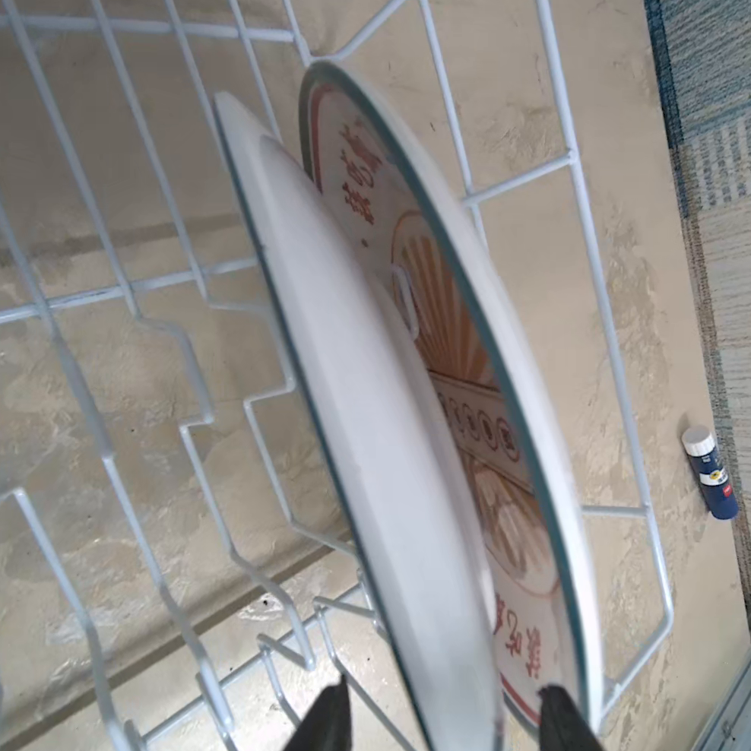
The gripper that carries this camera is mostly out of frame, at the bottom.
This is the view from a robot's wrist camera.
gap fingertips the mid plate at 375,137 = 100 millimetres
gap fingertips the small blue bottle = 435 millimetres
